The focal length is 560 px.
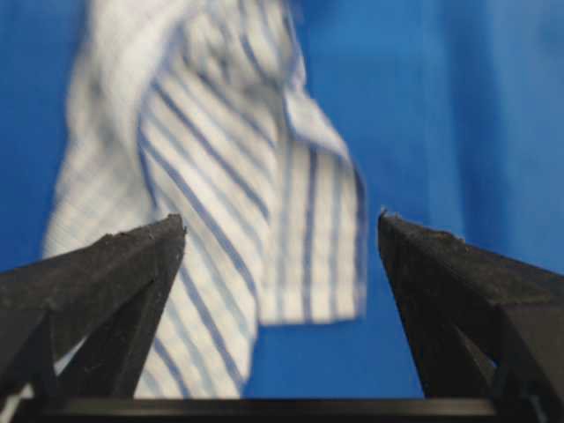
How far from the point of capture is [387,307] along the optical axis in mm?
294

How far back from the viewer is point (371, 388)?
27.8cm

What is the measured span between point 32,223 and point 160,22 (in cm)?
14.0

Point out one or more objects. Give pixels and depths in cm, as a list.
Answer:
- towel (219, 175): 30.1 cm

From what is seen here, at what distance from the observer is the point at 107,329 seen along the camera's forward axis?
0.442ft

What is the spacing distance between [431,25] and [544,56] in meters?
0.070

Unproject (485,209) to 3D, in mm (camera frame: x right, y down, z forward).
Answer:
(118, 1, 309)

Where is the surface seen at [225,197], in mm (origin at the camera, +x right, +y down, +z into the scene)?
(-25, -5, 297)

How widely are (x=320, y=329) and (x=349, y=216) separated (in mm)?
63

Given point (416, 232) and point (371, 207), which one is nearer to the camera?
point (416, 232)

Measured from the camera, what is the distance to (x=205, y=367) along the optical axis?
27.3cm

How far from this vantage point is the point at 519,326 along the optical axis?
8.8cm

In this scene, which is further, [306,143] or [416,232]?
[306,143]

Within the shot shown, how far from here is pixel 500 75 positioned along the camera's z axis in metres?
0.337

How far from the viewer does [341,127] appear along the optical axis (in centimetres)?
32.9

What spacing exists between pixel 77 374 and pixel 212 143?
7.74 inches

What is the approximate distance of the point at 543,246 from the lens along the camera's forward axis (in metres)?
0.299
